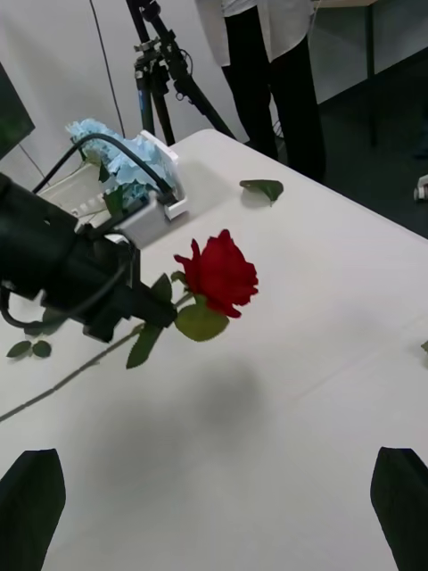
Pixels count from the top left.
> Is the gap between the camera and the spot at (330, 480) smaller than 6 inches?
Nope
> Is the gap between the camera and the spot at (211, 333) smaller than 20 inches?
Yep
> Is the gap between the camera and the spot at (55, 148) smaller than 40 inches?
Nope
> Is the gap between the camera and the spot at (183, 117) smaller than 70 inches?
Nope
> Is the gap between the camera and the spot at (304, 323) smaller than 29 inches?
Yep
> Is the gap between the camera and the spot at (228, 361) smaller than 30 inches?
Yep
